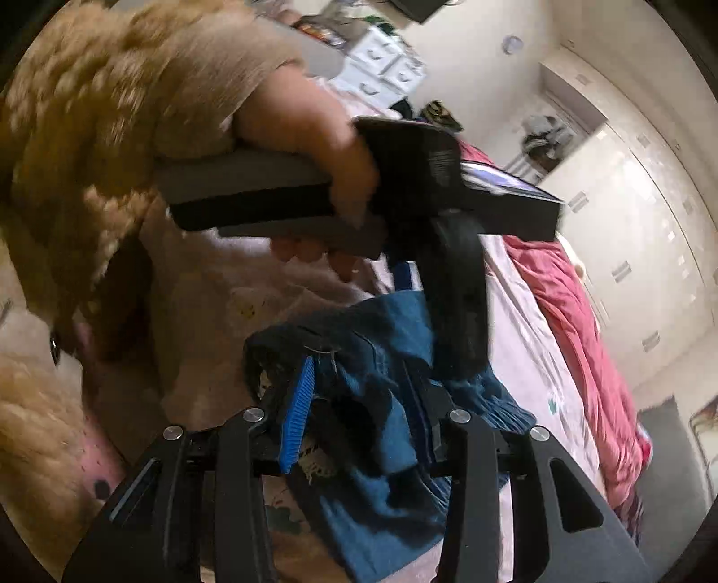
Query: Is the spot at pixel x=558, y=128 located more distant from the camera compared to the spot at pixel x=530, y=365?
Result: yes
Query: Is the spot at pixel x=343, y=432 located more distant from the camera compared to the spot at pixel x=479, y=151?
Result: no
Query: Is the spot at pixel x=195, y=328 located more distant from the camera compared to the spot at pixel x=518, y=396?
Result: no
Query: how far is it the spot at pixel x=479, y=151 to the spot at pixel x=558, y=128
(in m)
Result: 2.676 m
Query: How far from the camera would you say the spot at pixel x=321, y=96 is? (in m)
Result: 0.088 m
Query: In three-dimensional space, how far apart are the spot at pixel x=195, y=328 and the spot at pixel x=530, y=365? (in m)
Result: 0.479 m
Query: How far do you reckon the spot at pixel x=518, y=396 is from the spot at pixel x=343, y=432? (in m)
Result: 0.307 m
